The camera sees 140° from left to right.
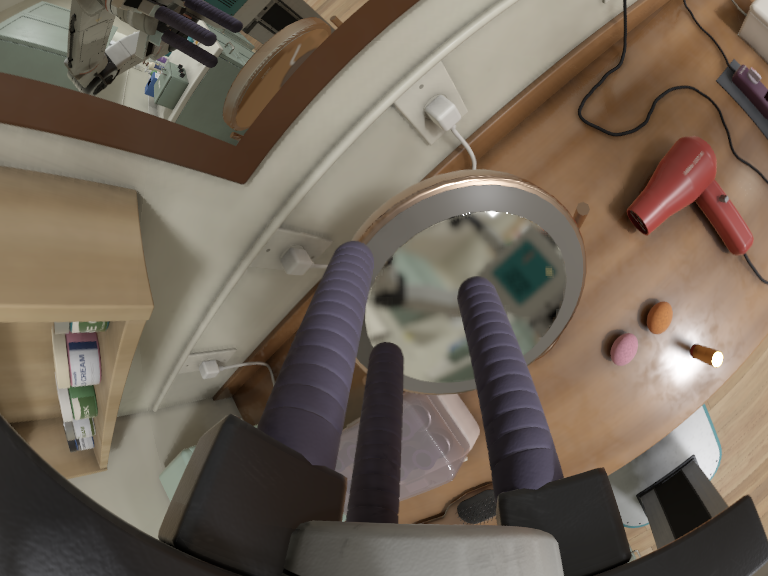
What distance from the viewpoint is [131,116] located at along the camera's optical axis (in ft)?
0.445

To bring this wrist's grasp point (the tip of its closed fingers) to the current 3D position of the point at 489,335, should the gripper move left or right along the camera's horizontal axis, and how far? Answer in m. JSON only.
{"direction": "right", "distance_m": 0.023}

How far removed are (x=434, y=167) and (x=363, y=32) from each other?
26.9 centimetres

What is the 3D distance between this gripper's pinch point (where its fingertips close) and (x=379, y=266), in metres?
0.050

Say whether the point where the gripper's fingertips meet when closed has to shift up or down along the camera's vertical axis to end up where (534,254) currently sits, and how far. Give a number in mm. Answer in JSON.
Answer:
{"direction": "up", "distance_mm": 27}

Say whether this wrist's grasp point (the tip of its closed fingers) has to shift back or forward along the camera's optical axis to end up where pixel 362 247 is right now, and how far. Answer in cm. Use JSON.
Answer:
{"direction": "back", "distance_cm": 2.3}

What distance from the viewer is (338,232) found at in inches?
17.46

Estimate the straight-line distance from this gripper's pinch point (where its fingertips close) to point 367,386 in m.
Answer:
0.042

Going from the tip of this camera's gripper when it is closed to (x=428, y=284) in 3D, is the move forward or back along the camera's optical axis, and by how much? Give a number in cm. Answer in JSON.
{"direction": "forward", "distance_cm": 5.4}

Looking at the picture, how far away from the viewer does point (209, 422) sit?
0.650 metres

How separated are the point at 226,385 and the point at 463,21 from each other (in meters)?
0.807

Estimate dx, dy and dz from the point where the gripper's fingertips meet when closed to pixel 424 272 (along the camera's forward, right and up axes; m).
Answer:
(0.049, 0.015, 0.014)

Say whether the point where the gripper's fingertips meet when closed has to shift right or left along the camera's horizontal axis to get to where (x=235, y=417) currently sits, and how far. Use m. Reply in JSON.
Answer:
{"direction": "left", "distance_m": 0.033}

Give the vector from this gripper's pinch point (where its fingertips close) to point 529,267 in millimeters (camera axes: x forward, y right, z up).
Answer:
(53, 87, 18)

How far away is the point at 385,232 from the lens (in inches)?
6.83

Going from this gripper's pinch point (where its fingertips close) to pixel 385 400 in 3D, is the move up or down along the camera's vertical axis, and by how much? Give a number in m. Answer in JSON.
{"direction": "down", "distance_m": 0.039}

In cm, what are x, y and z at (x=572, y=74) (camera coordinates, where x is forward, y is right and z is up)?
(36.7, 31.0, 35.1)

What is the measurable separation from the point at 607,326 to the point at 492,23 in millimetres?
414

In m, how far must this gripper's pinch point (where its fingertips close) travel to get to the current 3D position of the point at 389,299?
0.059

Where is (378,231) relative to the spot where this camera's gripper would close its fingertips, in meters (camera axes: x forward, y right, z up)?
(0.032, -0.013, 0.036)
